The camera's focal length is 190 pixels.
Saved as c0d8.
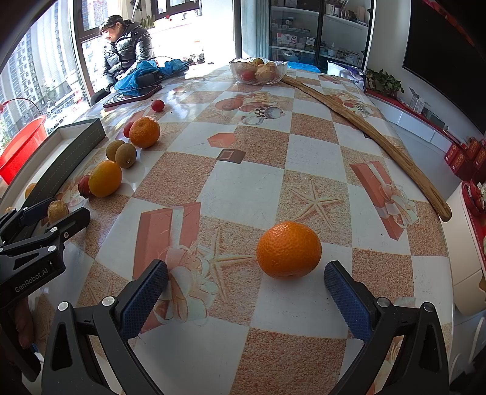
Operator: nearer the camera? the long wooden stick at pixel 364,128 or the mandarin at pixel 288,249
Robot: The mandarin
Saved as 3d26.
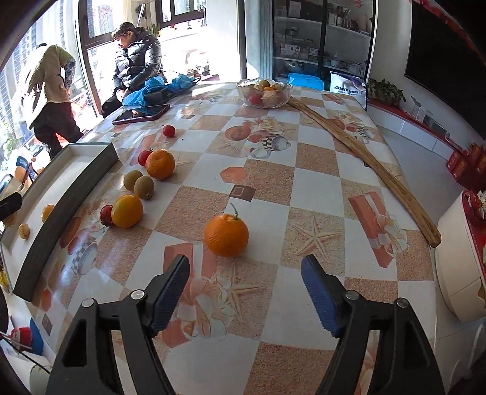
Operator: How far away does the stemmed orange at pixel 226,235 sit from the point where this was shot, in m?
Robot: About 0.14 metres
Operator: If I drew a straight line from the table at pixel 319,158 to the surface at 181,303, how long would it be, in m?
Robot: About 0.24 metres
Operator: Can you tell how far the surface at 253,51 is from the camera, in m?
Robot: About 1.07 metres
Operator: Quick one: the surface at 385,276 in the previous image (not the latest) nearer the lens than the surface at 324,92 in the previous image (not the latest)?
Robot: Yes
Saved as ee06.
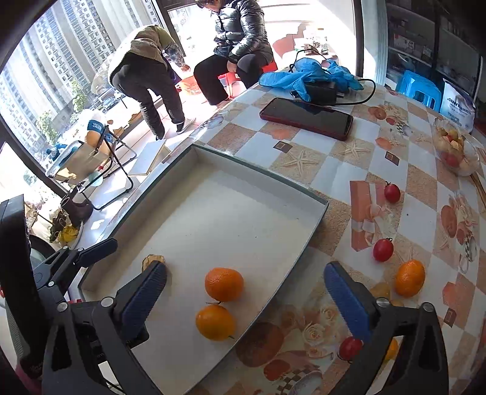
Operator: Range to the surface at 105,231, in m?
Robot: About 0.26 metres
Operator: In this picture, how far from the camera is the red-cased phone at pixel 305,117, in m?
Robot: About 0.28 metres
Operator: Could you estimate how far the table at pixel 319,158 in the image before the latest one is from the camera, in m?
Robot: About 0.24 metres
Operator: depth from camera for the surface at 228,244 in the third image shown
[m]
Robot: About 0.20 metres
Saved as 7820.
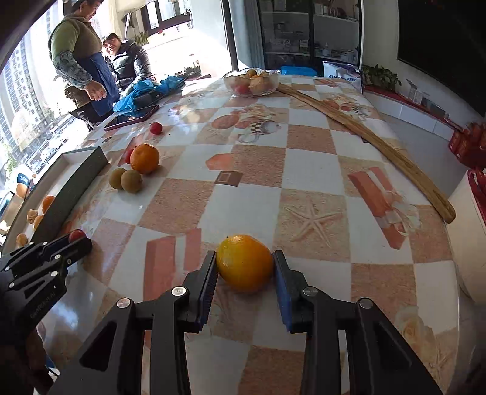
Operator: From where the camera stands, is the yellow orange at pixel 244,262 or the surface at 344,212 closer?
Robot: The yellow orange at pixel 244,262
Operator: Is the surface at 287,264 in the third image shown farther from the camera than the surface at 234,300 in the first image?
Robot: Yes
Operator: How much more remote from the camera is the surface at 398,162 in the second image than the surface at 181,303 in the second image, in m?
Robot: About 0.11 metres
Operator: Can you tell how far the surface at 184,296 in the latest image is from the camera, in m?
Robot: About 0.07 metres
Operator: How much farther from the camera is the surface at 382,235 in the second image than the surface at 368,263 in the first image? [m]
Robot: 0.05 metres
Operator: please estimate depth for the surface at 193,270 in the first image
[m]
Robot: About 0.11 metres
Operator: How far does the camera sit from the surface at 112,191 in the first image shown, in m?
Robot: About 0.14 metres
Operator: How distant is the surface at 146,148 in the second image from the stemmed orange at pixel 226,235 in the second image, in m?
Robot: About 0.23 metres
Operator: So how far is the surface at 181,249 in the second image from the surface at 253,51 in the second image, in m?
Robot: About 1.54 metres
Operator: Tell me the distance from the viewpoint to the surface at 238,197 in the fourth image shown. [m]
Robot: About 0.17 metres
